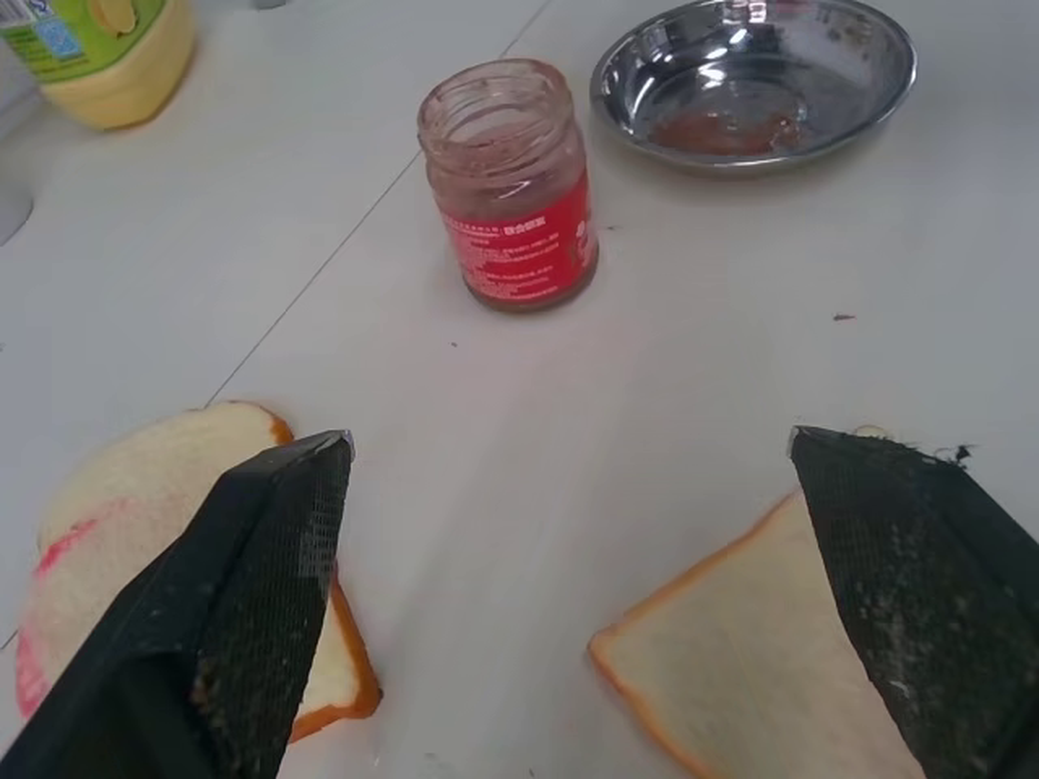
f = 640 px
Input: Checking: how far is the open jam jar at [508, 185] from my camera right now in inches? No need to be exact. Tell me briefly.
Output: Maybe 8 inches.
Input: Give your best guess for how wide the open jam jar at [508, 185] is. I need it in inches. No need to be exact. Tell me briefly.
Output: It's about 2 inches across.
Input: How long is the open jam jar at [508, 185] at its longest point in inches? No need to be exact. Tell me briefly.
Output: It measures roughly 4 inches.
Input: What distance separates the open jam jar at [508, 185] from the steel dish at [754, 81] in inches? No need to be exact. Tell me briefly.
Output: approx 7 inches
